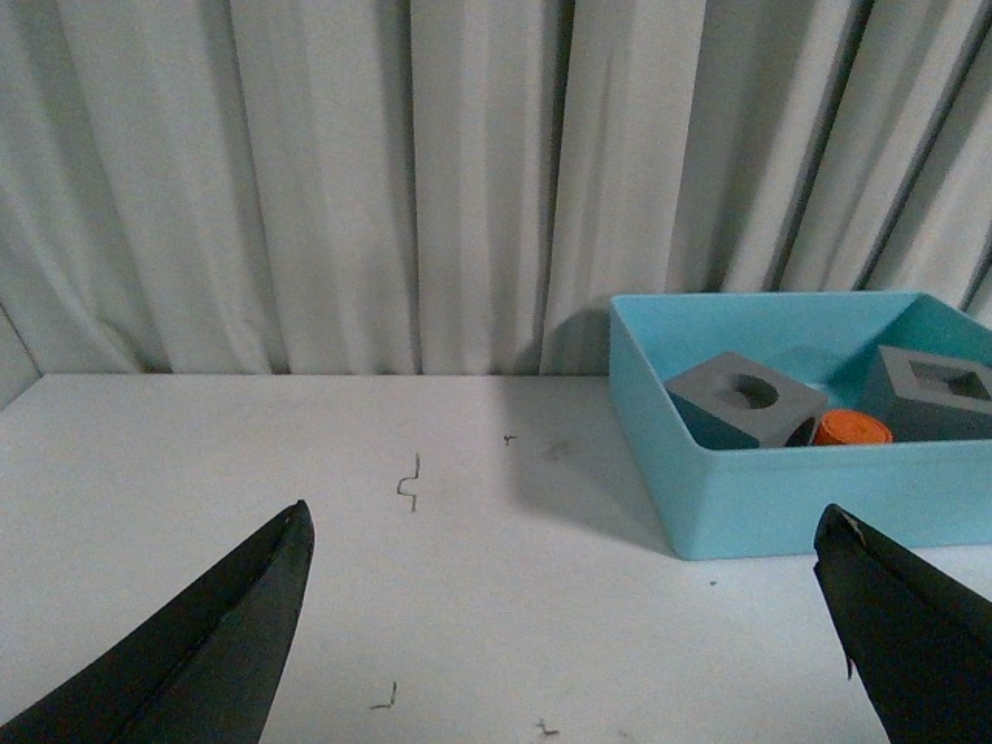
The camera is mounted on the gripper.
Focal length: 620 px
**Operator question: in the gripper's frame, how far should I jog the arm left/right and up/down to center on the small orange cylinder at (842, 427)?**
Right: 24.2 cm, down: 18.1 cm

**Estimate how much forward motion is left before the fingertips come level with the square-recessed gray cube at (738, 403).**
31.7 cm

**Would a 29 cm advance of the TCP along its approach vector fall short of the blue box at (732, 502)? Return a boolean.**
False

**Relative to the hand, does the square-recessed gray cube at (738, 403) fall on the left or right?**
Right

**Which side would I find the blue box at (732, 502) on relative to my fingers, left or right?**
Right

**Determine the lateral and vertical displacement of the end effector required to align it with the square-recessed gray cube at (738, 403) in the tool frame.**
Right: 17.5 cm, down: 17.8 cm

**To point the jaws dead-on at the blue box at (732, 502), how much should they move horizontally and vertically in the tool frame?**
Right: 14.4 cm, down: 19.8 cm

